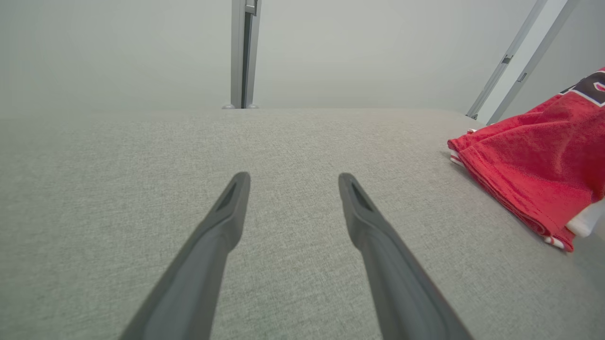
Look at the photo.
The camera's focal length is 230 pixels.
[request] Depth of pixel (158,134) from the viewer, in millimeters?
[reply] 276
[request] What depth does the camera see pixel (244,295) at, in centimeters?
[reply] 15.0
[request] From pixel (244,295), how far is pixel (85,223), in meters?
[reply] 0.132
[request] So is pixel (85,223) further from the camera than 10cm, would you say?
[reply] Yes.
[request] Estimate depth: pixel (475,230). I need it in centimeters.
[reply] 23.3
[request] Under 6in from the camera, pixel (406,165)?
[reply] No.
